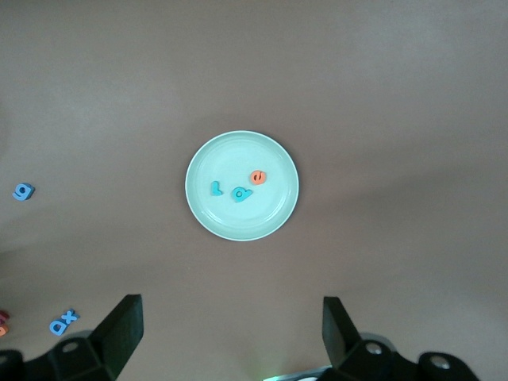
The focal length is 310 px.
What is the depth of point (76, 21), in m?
0.492
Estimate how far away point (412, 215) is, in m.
0.585
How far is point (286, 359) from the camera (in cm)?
65.6
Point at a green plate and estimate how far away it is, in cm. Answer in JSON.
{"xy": [205, 215], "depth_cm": 56.5}
